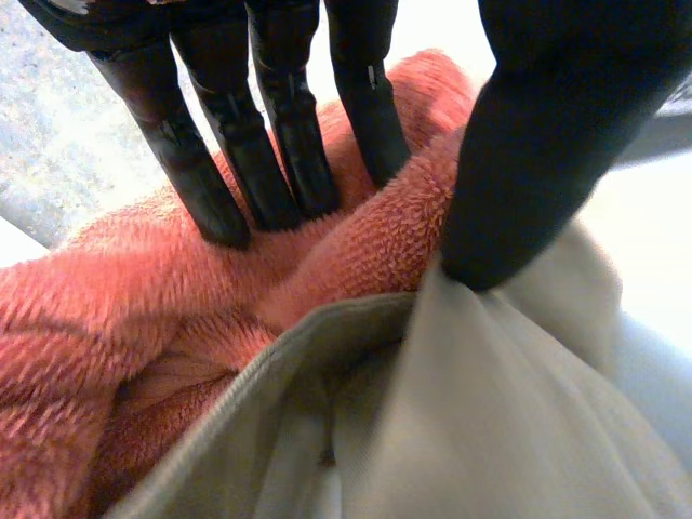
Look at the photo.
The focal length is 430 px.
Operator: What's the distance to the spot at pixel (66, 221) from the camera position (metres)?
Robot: Roughly 0.562 metres
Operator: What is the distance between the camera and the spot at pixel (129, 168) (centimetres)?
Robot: Roughly 56.0 centimetres
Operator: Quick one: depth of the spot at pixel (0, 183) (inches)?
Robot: Roughly 20.5 inches
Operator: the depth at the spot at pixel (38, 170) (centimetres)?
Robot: Roughly 52.7 centimetres
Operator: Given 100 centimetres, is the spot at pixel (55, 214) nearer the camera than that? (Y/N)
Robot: Y
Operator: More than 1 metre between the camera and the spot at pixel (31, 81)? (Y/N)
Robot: N
